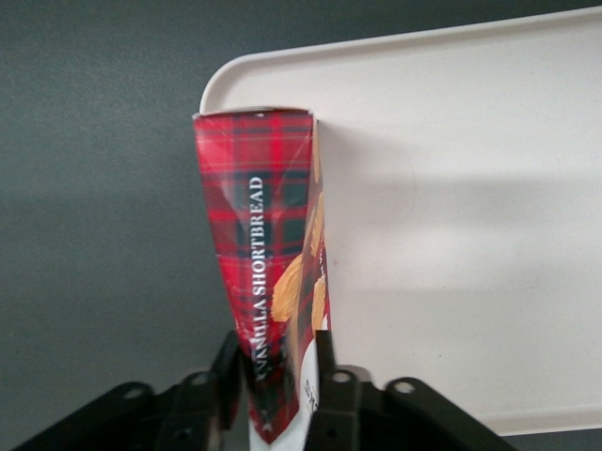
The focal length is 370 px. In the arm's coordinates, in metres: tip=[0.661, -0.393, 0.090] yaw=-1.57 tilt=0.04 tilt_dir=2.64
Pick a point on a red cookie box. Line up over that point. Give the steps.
Red cookie box: pixel (268, 255)
Going straight down, the gripper lands at: (276, 347)
Error right in the picture ≈ 0.002 m
Error up in the picture ≈ 0.052 m
Picture right, in the arm's axes = (cos(yaw), sin(yaw)) = (cos(-1.57), sin(-1.57)) = (0.001, -1.000)
Picture up, in the arm's axes = (-sin(yaw), cos(yaw)) = (1.000, 0.001)
Move = error right * picture right + error up * picture up = 0.002 * (0.001, -1.000) + 0.052 * (1.000, 0.001) = (0.052, -0.002) m
Target = tip + move = (0.661, -0.393) + (0.052, -0.002) = (0.713, -0.395) m
Distance to move = sqrt(0.052^2 + (-0.002)^2) = 0.052 m
Lined up before moving (within 0.02 m)? 0.052 >= 0.02, so no
